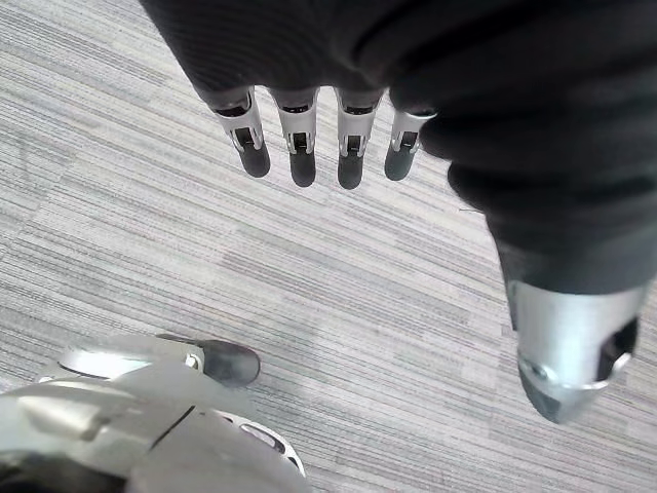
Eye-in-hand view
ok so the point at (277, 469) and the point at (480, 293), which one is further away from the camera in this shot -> I'd go with the point at (480, 293).
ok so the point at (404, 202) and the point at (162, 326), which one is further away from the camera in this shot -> I'd go with the point at (404, 202).
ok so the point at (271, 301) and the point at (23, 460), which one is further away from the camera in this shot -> I'd go with the point at (271, 301).
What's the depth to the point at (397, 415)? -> Looks like 56.8cm.
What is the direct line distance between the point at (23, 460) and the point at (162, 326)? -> I'd say 45.5cm.
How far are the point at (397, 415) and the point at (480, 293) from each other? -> Straight line: 30.3cm.
